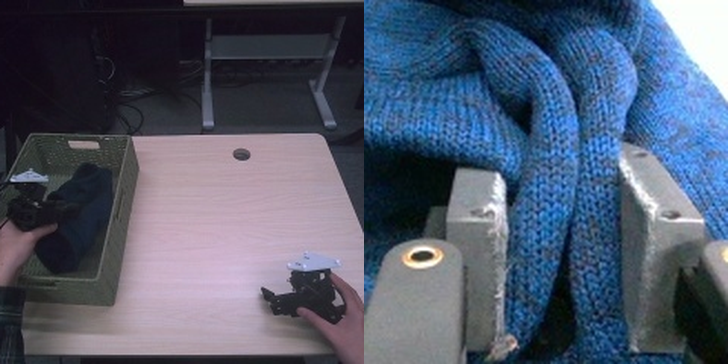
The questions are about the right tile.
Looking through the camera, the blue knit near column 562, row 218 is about 8.9 cm away.
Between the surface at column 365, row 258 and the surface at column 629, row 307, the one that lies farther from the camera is the surface at column 365, row 258.
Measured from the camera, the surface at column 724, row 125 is 11.9 cm away.
